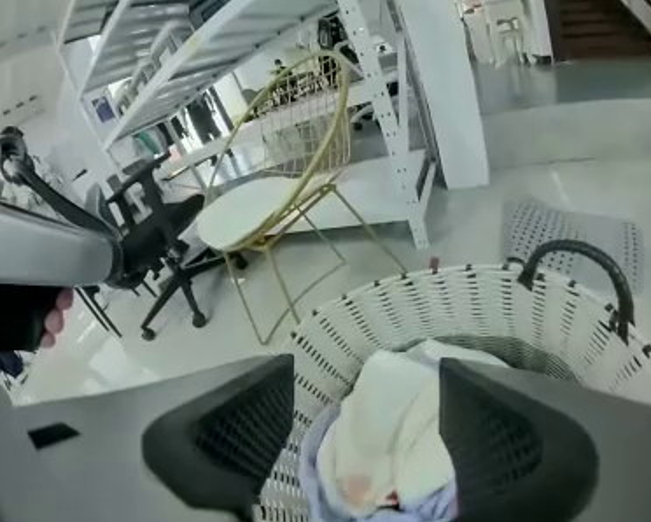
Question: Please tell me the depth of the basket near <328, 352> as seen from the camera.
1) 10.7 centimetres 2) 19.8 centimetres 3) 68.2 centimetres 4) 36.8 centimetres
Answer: 4)

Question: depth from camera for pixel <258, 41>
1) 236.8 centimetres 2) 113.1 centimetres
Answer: 2)

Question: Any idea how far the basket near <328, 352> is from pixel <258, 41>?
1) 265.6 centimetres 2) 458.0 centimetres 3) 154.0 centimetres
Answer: 3)

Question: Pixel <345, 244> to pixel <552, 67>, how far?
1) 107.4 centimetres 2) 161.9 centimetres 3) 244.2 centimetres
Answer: 3)

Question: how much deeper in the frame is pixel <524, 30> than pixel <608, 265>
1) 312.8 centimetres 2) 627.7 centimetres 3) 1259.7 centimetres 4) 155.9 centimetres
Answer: 4)

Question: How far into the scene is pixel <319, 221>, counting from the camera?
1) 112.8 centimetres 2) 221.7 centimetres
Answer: 1)

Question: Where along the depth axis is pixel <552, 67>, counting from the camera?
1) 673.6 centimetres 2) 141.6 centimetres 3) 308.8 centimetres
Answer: 2)

